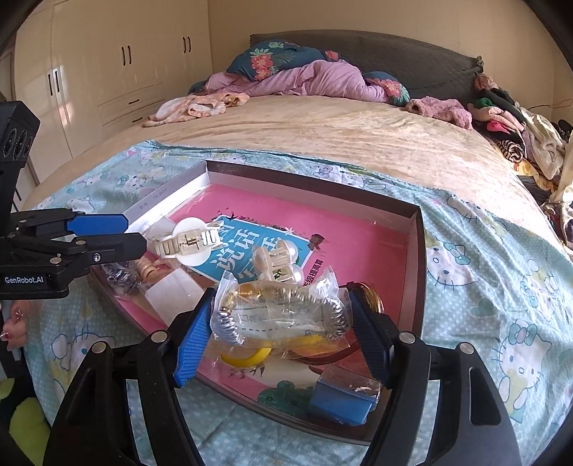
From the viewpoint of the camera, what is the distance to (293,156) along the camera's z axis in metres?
0.389

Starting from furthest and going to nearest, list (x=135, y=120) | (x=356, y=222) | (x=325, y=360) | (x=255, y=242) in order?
1. (x=135, y=120)
2. (x=356, y=222)
3. (x=255, y=242)
4. (x=325, y=360)

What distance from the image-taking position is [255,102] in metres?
1.048

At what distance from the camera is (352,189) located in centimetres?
24.5

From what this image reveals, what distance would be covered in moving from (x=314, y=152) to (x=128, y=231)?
0.348m

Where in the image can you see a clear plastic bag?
(281,306)

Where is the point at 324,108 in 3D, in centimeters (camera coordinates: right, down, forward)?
(16.4, -52.7, 83.9)

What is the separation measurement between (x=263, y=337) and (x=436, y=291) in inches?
6.64

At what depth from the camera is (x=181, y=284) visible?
15.5 cm

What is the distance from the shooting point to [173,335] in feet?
0.237

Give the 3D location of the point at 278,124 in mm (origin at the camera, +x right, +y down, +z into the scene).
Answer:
(-22, -324, 613)

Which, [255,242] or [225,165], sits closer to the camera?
[255,242]

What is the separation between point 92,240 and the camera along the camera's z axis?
98mm

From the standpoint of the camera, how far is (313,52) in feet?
3.849

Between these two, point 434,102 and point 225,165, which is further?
point 434,102

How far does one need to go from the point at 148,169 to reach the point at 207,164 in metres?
0.188

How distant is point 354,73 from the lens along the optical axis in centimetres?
108.8

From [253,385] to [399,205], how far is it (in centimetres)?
22.2
